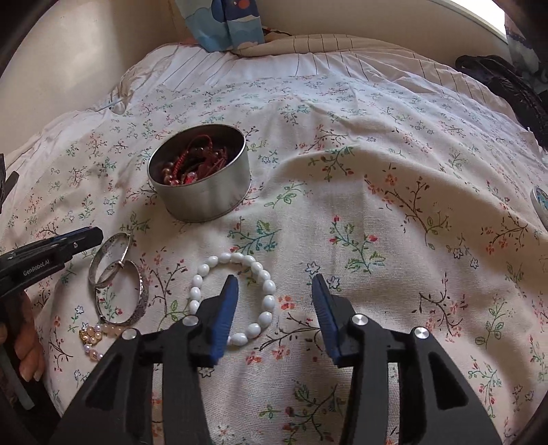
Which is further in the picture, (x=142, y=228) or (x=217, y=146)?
(x=217, y=146)

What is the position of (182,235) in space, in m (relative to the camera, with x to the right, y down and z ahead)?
(-0.083, 0.005, 0.175)

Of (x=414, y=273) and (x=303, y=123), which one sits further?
(x=303, y=123)

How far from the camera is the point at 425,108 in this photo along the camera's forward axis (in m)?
0.248

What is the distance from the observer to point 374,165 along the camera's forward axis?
0.159 metres

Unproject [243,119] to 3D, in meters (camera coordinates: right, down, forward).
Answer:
(-0.045, -0.156, 0.267)

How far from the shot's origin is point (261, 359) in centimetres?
9.7

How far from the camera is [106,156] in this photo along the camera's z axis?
0.886ft

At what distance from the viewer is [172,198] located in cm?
16.6

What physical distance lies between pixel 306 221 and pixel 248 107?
0.236m

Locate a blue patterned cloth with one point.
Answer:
(225, 24)

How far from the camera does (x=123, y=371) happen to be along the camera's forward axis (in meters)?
0.044

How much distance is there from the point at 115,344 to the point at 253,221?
0.133 metres

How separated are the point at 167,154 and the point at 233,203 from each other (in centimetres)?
9.7

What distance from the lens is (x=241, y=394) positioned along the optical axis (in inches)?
3.29

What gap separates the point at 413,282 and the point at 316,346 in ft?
0.258

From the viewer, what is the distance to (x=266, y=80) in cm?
40.6

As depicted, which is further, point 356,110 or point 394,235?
point 356,110
